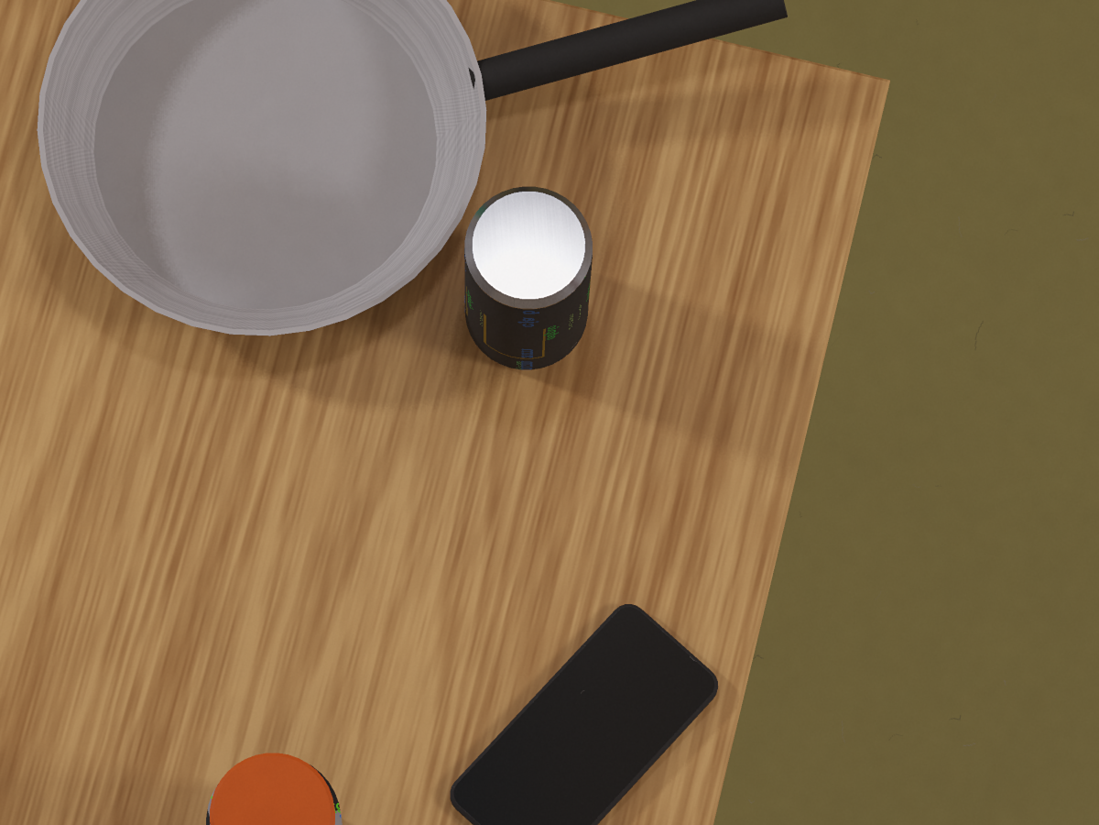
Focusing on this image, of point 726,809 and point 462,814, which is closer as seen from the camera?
point 462,814

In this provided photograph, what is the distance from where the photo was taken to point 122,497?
8.156ft

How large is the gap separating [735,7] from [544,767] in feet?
1.366

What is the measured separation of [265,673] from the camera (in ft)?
8.076

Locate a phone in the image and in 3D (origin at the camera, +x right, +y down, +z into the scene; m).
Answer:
(589, 729), at (0.021, 0.166, 2.448)

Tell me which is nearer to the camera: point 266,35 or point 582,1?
point 266,35

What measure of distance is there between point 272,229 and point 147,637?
23.3 cm

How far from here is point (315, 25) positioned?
2554 mm

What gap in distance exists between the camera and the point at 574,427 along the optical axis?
250.0 centimetres

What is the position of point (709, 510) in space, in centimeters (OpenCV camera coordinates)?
(8.5, 5.2, 248.9)

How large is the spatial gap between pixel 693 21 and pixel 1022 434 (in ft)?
3.461

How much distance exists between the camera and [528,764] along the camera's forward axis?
8.013 feet

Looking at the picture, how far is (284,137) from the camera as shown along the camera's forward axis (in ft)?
8.323

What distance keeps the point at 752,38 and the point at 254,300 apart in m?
1.122

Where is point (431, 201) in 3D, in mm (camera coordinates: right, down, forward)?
(-64, -114, 2521)

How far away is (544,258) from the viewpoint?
7.864 feet

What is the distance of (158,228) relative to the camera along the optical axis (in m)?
2.522
